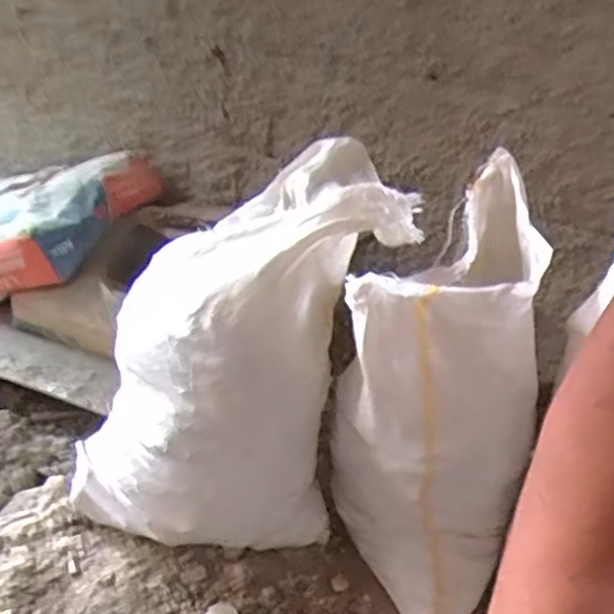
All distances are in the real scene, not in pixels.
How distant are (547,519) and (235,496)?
53.6 cm

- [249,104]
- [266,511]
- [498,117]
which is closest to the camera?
[266,511]

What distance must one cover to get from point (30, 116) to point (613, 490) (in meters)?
1.412

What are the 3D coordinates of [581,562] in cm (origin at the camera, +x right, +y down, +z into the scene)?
(13.0, 12.1, 31.9)

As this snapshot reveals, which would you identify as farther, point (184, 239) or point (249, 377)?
point (184, 239)

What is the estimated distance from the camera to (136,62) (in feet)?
4.263

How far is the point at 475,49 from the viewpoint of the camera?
1057 millimetres

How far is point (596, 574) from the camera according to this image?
1.036 ft

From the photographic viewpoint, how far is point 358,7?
3.513 ft

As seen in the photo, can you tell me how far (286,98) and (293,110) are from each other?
0.078ft

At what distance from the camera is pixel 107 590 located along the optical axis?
0.836m

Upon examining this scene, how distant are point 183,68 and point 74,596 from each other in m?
0.872

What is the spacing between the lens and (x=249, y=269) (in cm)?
72.5

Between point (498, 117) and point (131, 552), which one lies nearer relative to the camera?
point (131, 552)

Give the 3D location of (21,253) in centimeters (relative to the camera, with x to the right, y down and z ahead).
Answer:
(-48.3, -9.0, 113.8)

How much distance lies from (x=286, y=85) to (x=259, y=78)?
48 millimetres

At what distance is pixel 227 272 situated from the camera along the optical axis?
75.2 centimetres

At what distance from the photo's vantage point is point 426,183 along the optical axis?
1.189 meters

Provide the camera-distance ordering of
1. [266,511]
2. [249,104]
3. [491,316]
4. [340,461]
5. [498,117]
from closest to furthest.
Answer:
[491,316] < [266,511] < [340,461] < [498,117] < [249,104]

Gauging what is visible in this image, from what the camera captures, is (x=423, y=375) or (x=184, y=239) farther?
(x=184, y=239)

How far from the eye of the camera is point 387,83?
1128 mm

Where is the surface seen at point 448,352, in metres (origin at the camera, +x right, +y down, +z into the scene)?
(0.153, 0.049, 0.727)

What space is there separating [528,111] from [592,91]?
97 mm
